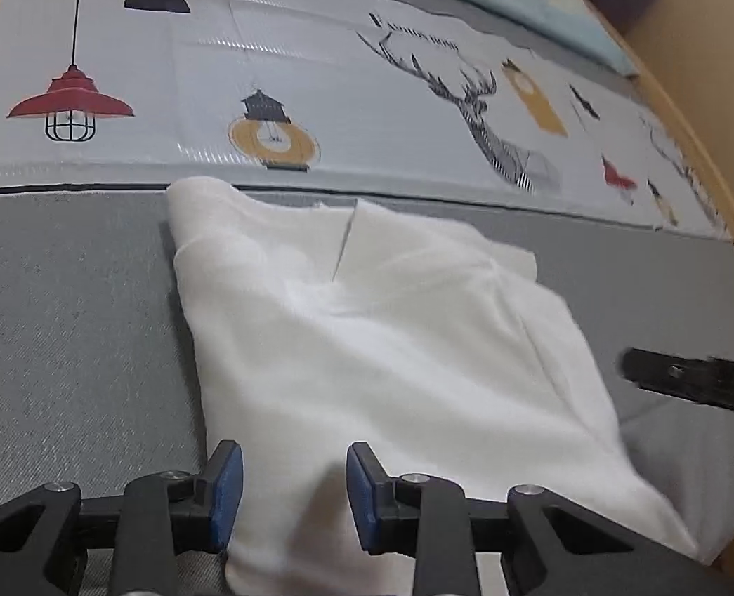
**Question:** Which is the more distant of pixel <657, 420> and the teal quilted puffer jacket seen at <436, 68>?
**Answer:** Teal quilted puffer jacket not visible

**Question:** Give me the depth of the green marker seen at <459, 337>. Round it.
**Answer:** Green marker not found

**Question:** distance from camera to the folded white garment seen at <384, 336>? Round it.
**Answer:** Roughly 22 centimetres

